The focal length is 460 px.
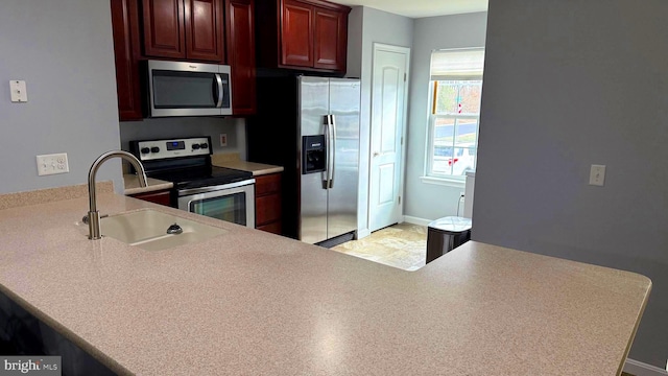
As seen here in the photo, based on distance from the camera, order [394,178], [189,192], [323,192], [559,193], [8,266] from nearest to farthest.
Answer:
[8,266]
[559,193]
[189,192]
[323,192]
[394,178]

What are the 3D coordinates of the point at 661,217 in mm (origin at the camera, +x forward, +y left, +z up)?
(2248, -1600, -145)

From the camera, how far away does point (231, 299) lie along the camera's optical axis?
3.94 feet

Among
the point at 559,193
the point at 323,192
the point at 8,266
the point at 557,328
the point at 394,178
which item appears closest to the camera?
the point at 557,328

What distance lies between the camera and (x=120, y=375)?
917mm

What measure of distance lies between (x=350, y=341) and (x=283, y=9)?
133 inches

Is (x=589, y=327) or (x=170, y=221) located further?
(x=170, y=221)

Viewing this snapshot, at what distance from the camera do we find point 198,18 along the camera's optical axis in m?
3.40

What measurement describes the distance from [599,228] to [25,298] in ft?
8.27

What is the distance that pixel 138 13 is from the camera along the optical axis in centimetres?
306

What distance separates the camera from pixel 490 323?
1.10 metres

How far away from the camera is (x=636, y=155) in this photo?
7.43 feet

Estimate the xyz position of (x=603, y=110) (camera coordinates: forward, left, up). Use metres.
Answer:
(2.32, -1.36, 0.39)

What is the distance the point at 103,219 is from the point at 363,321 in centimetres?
145

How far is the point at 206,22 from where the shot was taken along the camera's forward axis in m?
3.45

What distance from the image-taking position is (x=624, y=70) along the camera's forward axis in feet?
7.35

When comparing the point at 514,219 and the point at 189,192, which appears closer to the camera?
the point at 514,219

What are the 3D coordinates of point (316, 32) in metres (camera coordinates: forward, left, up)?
(4.18, 0.16, 1.41)

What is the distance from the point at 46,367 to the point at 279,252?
83cm

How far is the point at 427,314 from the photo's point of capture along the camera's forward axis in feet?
3.69

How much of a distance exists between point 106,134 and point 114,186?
29 centimetres

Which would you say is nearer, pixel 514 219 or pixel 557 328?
pixel 557 328

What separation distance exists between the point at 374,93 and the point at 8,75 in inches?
128
